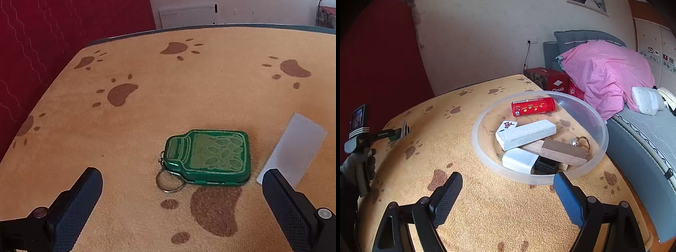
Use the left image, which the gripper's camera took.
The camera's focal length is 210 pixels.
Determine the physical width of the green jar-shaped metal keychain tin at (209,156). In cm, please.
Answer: 4.3 centimetres
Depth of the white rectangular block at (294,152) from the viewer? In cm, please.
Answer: 12.7 centimetres
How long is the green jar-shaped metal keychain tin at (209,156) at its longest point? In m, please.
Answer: 0.065 metres
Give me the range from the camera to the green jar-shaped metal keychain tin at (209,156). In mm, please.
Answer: 142 millimetres
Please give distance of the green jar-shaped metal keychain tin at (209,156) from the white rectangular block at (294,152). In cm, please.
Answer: 6.2 centimetres
